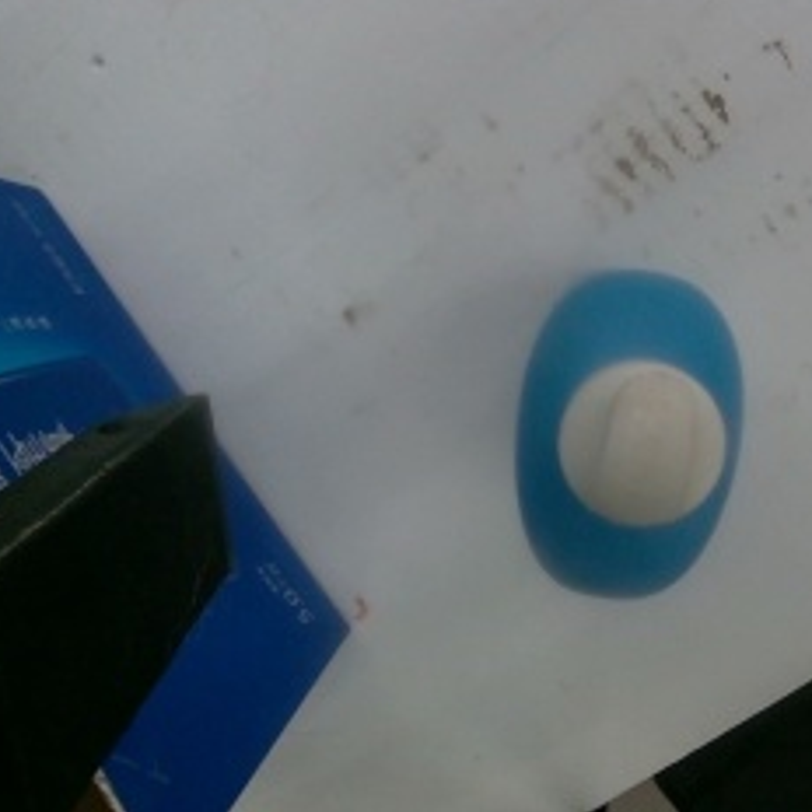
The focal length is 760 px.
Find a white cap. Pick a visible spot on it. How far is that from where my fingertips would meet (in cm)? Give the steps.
Where the fingertips would meet: pixel (589, 409), depth ≈ 11.2 cm
White cap: pixel (642, 439), depth ≈ 14.1 cm
Ahead = object depth - fingertip depth = 14.1 - 11.2 = 2.9 cm
Right of the fingertips ≈ 1.2 cm
Down from the fingertips ≈ 0.6 cm
Straight-line distance = √(ahead² + right² + down²) = √(2.9² + 1.2² + 0.6²) = 3.2 cm
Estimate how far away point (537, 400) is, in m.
0.171
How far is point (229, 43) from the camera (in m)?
0.325
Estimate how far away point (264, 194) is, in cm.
33.2
